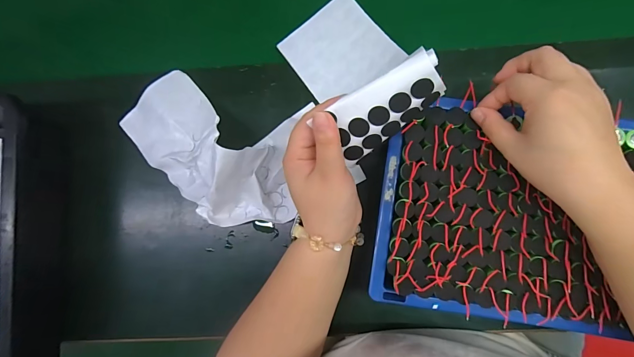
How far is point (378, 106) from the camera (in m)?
0.259
